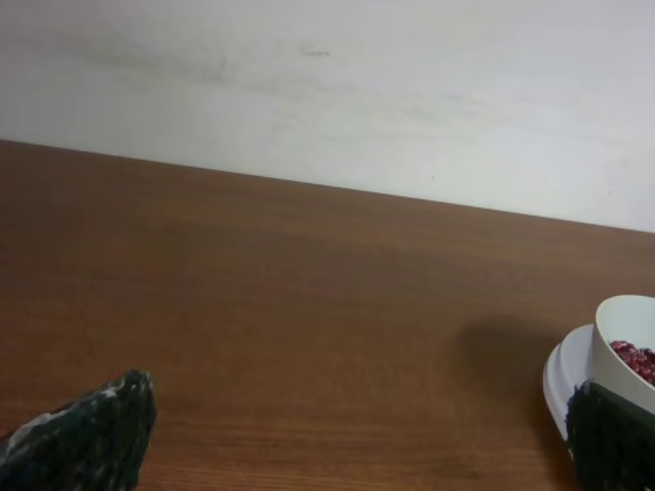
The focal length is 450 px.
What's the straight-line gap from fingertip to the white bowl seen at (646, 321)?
32.4 cm
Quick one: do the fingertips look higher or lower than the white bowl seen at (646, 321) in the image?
Lower
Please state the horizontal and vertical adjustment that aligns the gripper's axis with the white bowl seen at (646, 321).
Right by 21.3 cm, then down by 12.8 cm
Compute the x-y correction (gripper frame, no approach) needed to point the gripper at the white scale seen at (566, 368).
Right by 14.1 cm, then down by 14.4 cm
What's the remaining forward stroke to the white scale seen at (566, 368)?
17.3 cm
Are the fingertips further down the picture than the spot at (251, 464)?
No
